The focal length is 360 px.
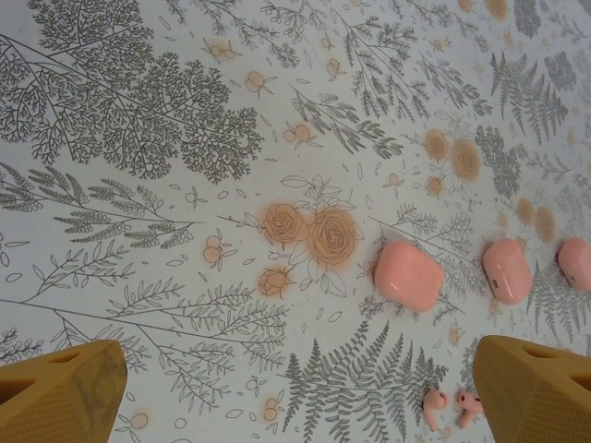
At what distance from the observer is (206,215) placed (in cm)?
22.2

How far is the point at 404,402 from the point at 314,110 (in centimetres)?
23.8

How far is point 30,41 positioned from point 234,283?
16.9 centimetres

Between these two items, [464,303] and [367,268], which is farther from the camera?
[464,303]

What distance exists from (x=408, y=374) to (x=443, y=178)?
17.2 centimetres

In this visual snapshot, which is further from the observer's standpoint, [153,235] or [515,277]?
[515,277]

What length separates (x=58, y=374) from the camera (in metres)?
0.074

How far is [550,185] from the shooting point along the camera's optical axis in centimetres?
41.8

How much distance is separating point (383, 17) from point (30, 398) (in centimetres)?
34.2

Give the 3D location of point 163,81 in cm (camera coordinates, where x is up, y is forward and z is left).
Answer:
(8.4, 21.6, 7.6)

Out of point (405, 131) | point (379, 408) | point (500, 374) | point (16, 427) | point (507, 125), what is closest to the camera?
point (16, 427)

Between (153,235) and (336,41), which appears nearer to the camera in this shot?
(153,235)

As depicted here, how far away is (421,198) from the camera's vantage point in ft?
1.026

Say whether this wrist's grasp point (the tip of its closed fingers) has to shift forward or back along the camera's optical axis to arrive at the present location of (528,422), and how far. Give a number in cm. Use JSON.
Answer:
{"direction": "back", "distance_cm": 1.9}

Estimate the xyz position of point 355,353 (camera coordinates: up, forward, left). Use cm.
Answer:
(-9.7, 26.7, -4.8)

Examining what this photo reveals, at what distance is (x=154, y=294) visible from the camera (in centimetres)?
20.4

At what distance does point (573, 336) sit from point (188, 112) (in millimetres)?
481

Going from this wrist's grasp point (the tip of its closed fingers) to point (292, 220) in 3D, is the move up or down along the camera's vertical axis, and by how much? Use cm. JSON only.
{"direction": "up", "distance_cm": 3.6}

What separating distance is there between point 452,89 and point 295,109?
18.1cm

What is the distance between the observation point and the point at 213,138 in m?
0.228

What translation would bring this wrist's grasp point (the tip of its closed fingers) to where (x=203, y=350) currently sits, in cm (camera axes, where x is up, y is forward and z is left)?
(-4.2, 12.2, 5.4)

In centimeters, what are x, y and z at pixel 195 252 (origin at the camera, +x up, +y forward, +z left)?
(-1.8, 21.7, 5.8)

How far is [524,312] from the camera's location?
0.375m

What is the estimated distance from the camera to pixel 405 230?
30.1 cm

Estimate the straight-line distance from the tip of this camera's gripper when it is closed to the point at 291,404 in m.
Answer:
0.169

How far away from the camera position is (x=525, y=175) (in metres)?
0.394

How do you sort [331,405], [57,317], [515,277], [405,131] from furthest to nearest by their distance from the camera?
1. [515,277]
2. [405,131]
3. [331,405]
4. [57,317]
